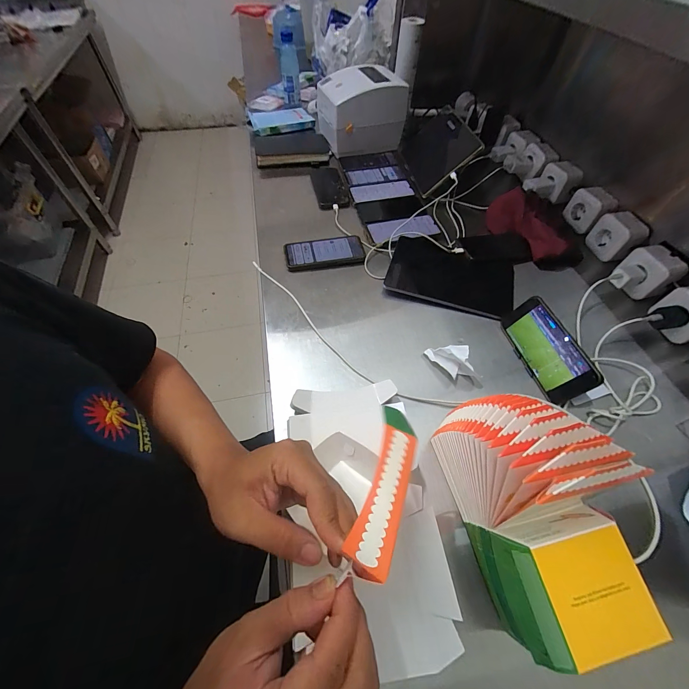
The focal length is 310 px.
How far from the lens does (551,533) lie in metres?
0.295

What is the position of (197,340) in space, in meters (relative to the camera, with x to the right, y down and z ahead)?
(-0.749, -0.020, 1.560)

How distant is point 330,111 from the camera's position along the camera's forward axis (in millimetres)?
872

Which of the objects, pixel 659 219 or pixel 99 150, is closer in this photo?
pixel 659 219

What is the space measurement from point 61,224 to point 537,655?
2398mm

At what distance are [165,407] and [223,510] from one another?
0.518ft

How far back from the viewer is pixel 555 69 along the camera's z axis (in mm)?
1059

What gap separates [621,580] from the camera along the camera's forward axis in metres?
0.271

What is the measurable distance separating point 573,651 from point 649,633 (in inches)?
2.71

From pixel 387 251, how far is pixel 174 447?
0.565 metres

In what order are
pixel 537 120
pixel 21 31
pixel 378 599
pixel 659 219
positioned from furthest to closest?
pixel 21 31, pixel 537 120, pixel 659 219, pixel 378 599

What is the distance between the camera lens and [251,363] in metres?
1.502

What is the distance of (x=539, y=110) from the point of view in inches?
44.27

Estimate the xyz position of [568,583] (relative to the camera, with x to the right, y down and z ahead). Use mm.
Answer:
(197, 210, 269)

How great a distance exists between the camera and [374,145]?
0.947m

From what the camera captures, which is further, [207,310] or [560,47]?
[207,310]

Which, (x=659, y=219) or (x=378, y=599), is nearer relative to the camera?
(x=378, y=599)

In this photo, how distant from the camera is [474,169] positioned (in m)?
0.911

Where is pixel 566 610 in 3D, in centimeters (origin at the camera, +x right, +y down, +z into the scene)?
(19.1, 22.8, 26.2)

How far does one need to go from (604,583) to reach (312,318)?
0.507 metres

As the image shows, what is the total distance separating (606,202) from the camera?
2.253ft

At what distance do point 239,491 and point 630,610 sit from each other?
348 millimetres

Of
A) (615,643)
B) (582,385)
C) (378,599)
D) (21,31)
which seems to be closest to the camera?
(615,643)
